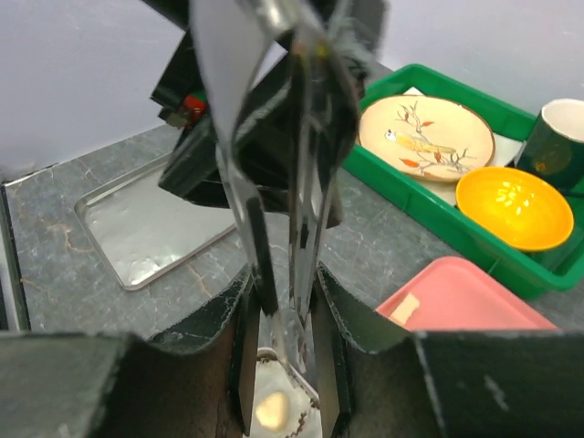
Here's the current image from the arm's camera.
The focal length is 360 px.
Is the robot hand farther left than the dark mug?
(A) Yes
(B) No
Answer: (A) Yes
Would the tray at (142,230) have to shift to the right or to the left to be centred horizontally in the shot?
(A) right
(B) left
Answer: (A) right
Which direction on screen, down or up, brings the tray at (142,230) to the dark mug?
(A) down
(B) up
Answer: (B) up
